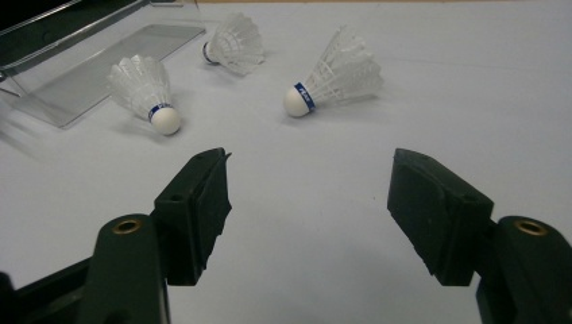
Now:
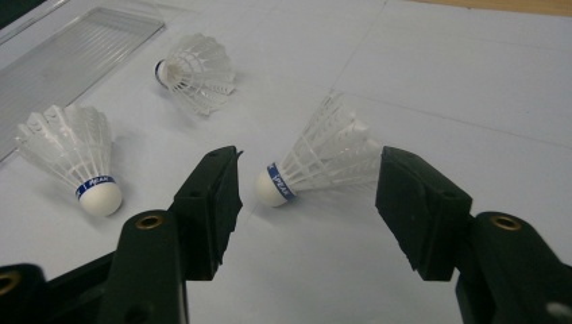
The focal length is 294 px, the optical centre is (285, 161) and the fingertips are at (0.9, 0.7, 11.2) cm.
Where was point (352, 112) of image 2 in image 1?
[363, 42]
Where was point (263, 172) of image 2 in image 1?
[291, 88]
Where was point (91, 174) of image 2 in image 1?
[157, 101]
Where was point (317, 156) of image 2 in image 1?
[334, 75]
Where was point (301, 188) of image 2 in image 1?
[321, 101]
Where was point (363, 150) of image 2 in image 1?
[369, 70]
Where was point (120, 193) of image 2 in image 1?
[178, 119]
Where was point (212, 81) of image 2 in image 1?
[246, 56]
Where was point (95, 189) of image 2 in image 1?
[161, 111]
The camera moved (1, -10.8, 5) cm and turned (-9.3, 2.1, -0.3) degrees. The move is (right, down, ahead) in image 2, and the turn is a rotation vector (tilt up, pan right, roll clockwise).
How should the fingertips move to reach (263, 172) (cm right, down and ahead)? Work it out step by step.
Match in image 1: (291, 88)
Lens distortion: small
Corrected for the turn = (291, 88) rotated by (9.3, -2.1, 0.3) degrees = (281, 35)
Parallax in y = 35 - 172 = -137 px
Pixels from centre = 35 - 161 = -126 px
Depth = (focal length * move down - pixels from centre * move ahead) / parallax = (294 * (-10.8) - (-126) * 5) / (-137) = (-3175.2 - (-630)) / (-137) = -2545.2 / (-137) = 18.6 cm
Right of the camera = (x - centre x) * depth / focal length = (263 - 285) * 18.6 / 294 = -1.4 cm
Down from the camera = (y - centre y) * depth / focal length = (172 - 161) * 18.6 / 294 = 0.7 cm
From the fingertips = (right, down, depth) - fingertips = (-1.4, 0.7, 18.6) - (0.9, 0.7, 11.2) = (-2.3, 0.0, 7.4) cm
Is that point where the fingertips would close? no
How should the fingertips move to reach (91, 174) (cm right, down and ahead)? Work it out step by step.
Match in image 1: (157, 101)
Lens distortion: small
Corrected for the turn = (157, 101) rotated by (9.3, -2.1, 0.3) degrees = (138, 47)
Parallax in y = 47 - 174 = -127 px
Pixels from centre = 47 - 161 = -114 px
Depth = (focal length * move down - pixels from centre * move ahead) / parallax = (294 * (-10.8) - (-114) * 5) / (-127) = (-3175.2 - (-570)) / (-127) = -2605.2 / (-127) = 20.5 cm
Right of the camera = (x - centre x) * depth / focal length = (91 - 285) * 20.5 / 294 = -13.5 cm
Down from the camera = (y - centre y) * depth / focal length = (174 - 161) * 20.5 / 294 = 0.9 cm
From the fingertips = (right, down, depth) - fingertips = (-13.5, 0.9, 20.5) - (0.9, 0.7, 11.2) = (-14.4, 0.2, 9.3) cm
Is that point where the fingertips would close? no
